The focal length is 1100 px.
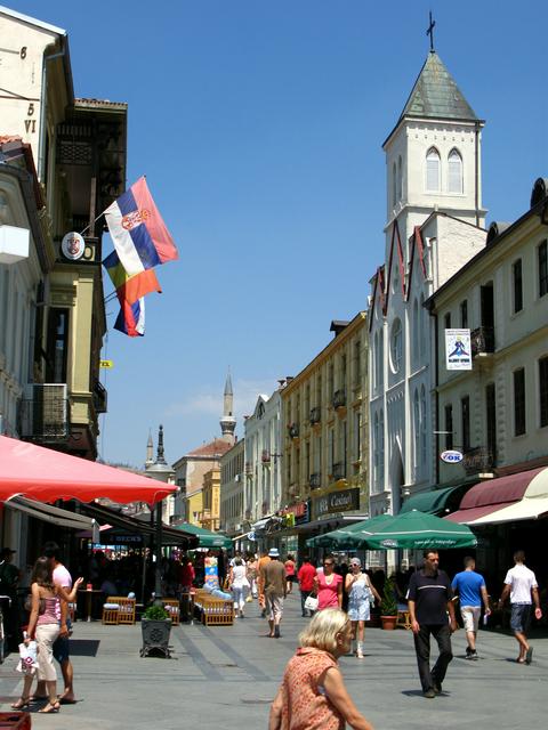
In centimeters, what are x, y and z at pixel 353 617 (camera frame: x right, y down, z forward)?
(133, 424, 1847)

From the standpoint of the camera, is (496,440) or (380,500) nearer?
(496,440)

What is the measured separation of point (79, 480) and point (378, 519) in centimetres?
1492

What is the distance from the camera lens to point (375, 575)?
2792 centimetres

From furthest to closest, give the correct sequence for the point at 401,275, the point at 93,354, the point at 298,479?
the point at 298,479 > the point at 401,275 > the point at 93,354

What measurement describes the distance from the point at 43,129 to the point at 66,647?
18408mm

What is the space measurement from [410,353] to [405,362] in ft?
1.34

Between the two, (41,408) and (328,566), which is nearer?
(328,566)

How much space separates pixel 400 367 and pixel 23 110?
870 inches

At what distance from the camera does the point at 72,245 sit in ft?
95.1

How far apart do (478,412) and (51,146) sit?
49.7 feet

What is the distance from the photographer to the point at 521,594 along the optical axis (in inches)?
688

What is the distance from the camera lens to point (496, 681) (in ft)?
48.0

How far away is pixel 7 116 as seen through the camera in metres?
27.0

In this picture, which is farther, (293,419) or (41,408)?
(293,419)

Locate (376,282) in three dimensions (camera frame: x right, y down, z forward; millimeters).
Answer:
(4508, -3652, 48594)

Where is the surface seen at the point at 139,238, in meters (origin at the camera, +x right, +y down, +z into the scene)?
(-3.27, -3.08, 26.88)

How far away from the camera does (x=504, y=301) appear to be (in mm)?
32281

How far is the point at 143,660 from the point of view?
16922mm

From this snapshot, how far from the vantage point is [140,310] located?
96.2ft

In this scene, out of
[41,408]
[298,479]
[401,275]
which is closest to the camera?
[41,408]

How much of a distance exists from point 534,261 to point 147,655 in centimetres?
1683

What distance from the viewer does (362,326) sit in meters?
52.0
